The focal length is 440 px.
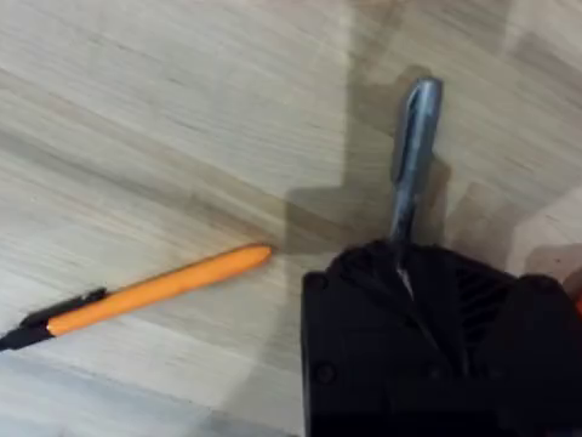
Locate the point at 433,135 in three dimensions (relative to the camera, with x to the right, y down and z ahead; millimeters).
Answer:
(60, -35, 186)

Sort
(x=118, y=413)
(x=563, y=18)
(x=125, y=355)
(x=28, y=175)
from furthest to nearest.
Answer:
(x=118, y=413), (x=125, y=355), (x=28, y=175), (x=563, y=18)

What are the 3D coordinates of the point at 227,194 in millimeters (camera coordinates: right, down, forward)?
(-27, -10, 192)

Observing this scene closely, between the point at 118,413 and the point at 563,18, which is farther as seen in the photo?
the point at 118,413

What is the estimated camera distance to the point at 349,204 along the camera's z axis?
195mm

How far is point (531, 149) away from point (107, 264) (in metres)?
0.195

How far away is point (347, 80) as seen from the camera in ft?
0.561

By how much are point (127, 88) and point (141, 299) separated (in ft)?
0.310

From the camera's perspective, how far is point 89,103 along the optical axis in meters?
0.172

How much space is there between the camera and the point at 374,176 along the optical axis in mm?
190

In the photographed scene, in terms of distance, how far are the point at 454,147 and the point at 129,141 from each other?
0.439 feet

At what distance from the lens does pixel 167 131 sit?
178mm

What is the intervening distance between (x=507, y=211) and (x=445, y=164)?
0.130 feet

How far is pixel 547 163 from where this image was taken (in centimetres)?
18.9

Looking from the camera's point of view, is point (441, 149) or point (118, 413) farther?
point (118, 413)

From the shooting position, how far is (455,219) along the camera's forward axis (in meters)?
0.201

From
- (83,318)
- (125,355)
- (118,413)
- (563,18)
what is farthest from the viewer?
(118,413)

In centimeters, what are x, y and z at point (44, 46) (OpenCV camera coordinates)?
(-8.9, -6.2, 16.2)

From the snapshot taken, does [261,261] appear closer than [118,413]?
Yes

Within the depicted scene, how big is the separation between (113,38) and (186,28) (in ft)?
0.088

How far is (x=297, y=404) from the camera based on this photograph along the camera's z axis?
25.5 cm

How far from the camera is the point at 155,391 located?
0.246 m

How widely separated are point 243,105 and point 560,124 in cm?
13.1
